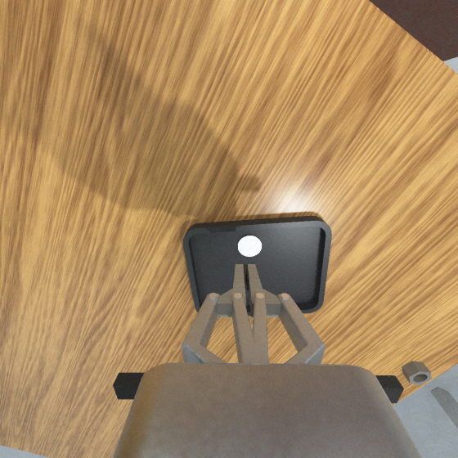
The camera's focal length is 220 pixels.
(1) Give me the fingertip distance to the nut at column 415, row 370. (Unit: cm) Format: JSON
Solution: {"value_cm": 29.1}
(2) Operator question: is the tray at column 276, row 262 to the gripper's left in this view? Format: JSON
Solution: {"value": false}
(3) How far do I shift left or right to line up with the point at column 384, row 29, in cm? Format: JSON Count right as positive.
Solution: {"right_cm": 9.3}
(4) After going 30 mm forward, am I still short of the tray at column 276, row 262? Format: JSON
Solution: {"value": true}
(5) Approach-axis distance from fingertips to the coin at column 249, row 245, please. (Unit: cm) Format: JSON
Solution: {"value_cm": 4.9}
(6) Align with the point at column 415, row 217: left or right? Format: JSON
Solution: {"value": "right"}
